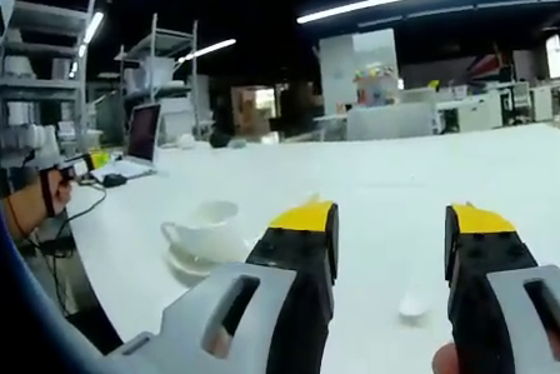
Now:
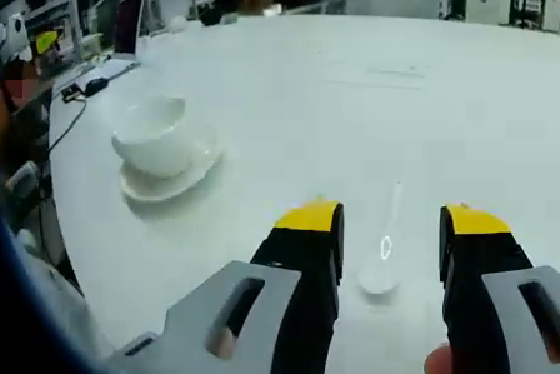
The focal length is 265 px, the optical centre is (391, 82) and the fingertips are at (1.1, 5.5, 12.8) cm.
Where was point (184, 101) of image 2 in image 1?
[232, 203]
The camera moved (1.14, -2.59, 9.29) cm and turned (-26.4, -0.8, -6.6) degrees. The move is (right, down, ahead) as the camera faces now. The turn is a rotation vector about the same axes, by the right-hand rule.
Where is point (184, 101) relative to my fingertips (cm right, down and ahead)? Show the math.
In image 1: (232, 203)
Lens distortion: too large to triangulate
Depth by eye ≈ 22.2 cm
Right of the camera ≈ -22.5 cm
Down from the camera ≈ 2.1 cm
Offset = (right, down, depth) - fingertips = (-22.5, 2.1, 22.2) - (1.1, 5.5, 12.8) = (-23.6, -3.4, 9.4) cm
Is that point where the fingertips would close? no
